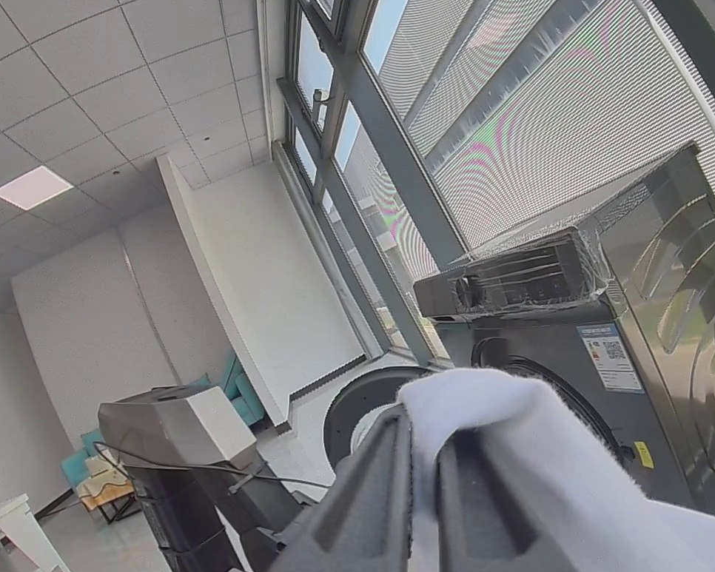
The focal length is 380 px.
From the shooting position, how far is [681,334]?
43.1 centimetres

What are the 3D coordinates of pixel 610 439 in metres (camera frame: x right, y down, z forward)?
(0.385, 0.263, 0.526)

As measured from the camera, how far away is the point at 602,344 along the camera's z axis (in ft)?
1.47

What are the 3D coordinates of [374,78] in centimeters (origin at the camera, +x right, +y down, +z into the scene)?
(6.1, -99.5, 169.1)

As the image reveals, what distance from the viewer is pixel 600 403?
19.99 inches

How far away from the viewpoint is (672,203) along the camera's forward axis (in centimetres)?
43.3

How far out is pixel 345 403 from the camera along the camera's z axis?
100.4 cm

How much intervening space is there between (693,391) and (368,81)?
5.773 feet

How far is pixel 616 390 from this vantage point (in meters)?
0.47

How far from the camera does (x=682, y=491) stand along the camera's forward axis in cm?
43.3

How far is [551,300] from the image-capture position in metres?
0.47

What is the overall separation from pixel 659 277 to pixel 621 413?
0.21 metres

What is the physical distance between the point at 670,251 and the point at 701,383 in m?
0.22

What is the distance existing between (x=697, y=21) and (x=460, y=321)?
713mm

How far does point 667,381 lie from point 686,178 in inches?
12.27

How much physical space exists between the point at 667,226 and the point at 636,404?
0.837 ft

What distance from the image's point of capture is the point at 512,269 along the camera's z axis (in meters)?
0.52

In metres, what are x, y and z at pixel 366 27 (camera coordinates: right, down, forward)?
(0.003, -1.179, 1.520)
